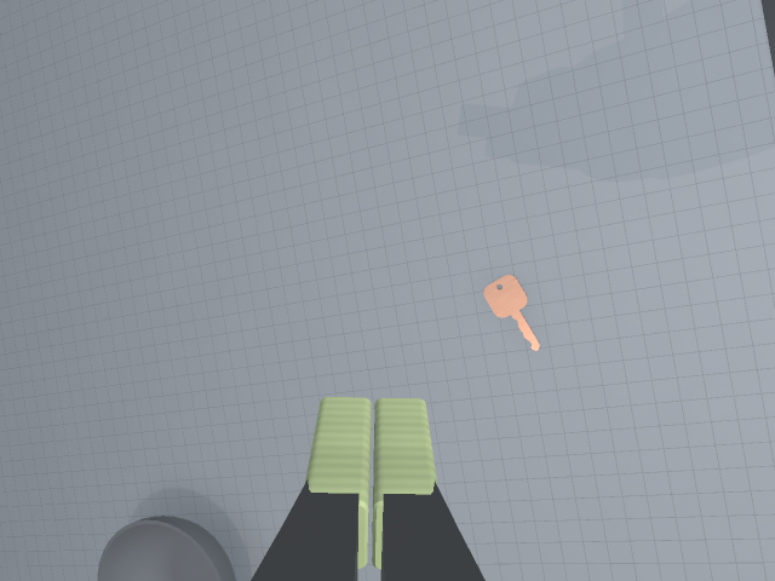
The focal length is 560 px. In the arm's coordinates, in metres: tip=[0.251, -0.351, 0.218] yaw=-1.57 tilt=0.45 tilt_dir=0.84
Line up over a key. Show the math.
Key: at (510, 304)
Spot straight below the gripper: (516, 312)
Error right in the picture ≈ -0.004 m
Error up in the picture ≈ 0.005 m
Picture right, in the arm's axes = (cos(yaw), sin(yaw)) = (cos(-1.57), sin(-1.57)) = (0.001, -1.000)
Picture up, in the arm's axes = (-sin(yaw), cos(yaw)) = (1.000, 0.001)
Move = error right × picture right + error up × picture up = -0.004 × (0.001, -1.000) + 0.005 × (1.000, 0.001) = (0.005, 0.004) m
Goal = tip + move = (0.251, -0.351) + (0.005, 0.004) = (0.256, -0.347) m
Length of the move = √(0.005² + 0.004²) = 0.006 m
Lined up already (within 0.02 m)? 0.006 < 0.02, so yes
